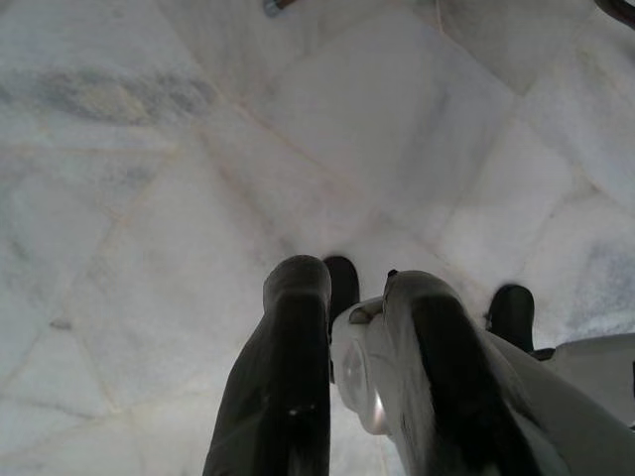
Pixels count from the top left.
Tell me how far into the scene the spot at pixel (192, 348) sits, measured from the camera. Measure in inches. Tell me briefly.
Seen from the camera, the spot at pixel (192, 348) lies at a depth of 24.5 inches.
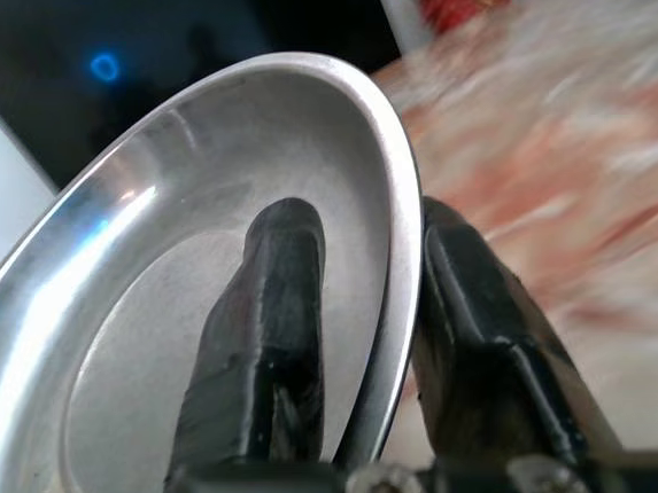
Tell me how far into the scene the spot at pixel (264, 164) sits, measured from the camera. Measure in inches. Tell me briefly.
Seen from the camera, the spot at pixel (264, 164) lies at a depth of 6.5 inches.
